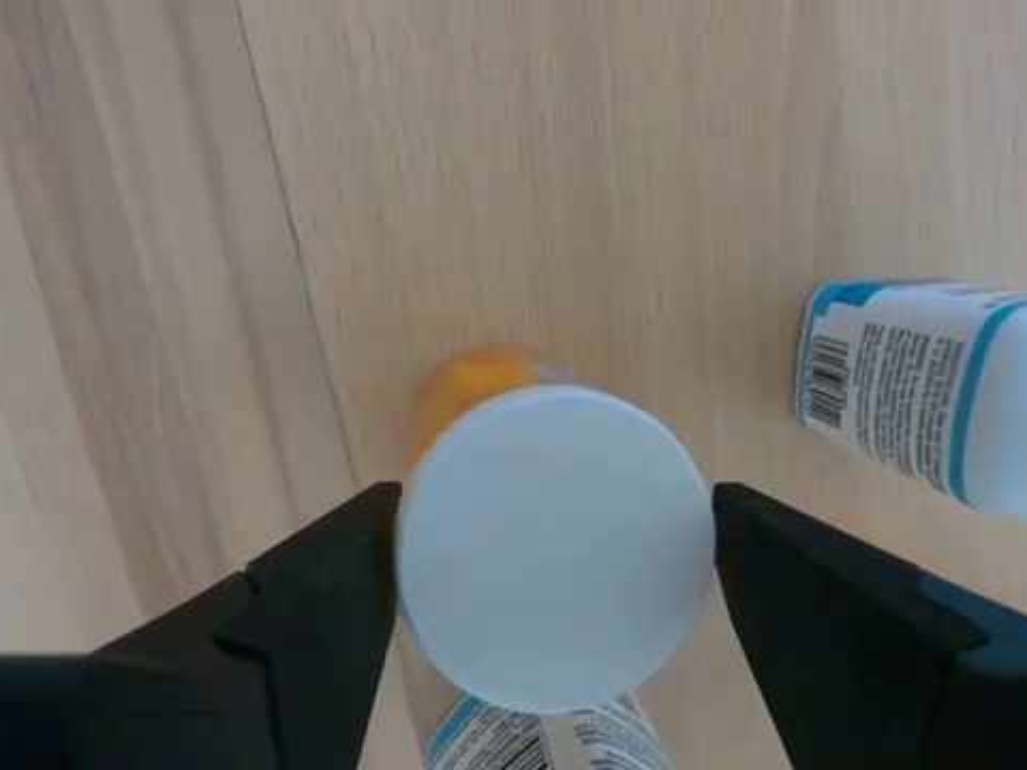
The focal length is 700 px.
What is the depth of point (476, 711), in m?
0.160
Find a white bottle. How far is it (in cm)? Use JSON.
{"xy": [1006, 392], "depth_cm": 10.5}
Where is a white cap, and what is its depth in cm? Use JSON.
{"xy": [555, 525], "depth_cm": 8.9}
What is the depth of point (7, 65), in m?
0.168
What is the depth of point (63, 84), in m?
0.171
